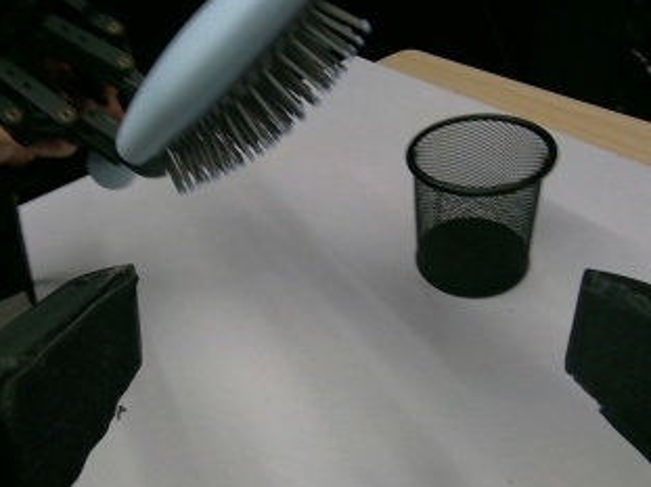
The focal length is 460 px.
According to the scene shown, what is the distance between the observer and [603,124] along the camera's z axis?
0.485m

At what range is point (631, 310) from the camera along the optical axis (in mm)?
77

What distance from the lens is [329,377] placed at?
11.75 inches

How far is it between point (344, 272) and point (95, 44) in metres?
0.228

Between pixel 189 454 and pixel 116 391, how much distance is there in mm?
228

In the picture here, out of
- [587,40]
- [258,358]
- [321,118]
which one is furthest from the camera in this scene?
[587,40]

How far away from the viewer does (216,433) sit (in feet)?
0.926

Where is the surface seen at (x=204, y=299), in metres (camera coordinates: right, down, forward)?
(-0.100, 0.046, 0.369)

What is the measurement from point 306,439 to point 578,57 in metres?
1.399

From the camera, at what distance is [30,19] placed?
0.216 meters

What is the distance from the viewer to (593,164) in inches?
16.08

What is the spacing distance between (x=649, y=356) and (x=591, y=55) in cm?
147.0

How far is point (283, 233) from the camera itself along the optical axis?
41.3cm

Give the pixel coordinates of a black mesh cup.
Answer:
(480, 203)

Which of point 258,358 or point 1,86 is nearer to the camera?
point 1,86

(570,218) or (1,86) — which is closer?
(1,86)

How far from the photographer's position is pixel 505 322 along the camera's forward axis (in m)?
0.306

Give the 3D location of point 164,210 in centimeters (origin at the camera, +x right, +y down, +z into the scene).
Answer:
(-17.0, -3.5, 47.4)
